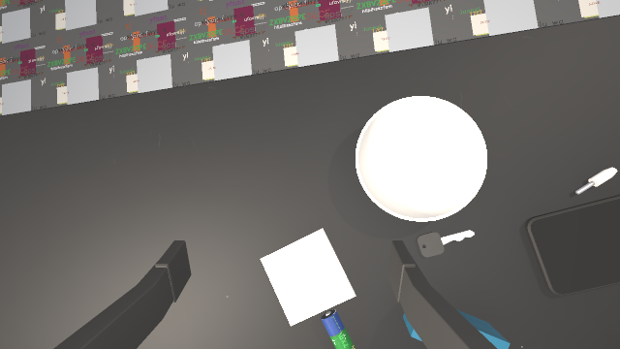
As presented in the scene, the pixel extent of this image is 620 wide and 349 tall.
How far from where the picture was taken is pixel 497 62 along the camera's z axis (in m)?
0.30

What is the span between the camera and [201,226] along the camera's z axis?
1.108ft

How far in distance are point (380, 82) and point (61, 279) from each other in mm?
463

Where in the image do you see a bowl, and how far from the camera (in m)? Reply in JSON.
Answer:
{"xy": [421, 158], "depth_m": 0.302}

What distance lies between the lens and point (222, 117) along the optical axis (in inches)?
13.53

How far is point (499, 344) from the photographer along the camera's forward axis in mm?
245

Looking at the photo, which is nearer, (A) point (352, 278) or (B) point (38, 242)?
(A) point (352, 278)

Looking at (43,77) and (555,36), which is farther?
(43,77)

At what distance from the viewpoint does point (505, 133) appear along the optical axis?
29.5cm

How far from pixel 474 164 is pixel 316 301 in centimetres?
21.6

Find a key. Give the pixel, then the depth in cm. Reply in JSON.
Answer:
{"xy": [438, 241], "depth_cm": 29.4}

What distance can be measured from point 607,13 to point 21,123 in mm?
1465

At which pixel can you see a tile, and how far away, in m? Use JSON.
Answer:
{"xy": [307, 277], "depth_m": 0.311}

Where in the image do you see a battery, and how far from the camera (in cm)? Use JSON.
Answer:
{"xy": [337, 331], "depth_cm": 28.9}

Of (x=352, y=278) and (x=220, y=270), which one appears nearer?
(x=352, y=278)

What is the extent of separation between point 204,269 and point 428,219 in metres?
0.25

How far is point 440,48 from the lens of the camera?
31.1 cm

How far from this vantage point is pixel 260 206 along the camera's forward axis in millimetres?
329

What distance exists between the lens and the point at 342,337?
11.34 inches

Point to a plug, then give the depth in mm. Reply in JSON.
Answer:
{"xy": [598, 179], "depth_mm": 272}

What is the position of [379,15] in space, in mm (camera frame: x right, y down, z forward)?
(240, -551, 979)

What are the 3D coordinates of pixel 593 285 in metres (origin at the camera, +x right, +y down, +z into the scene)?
(0.267, 0.105, 0.267)
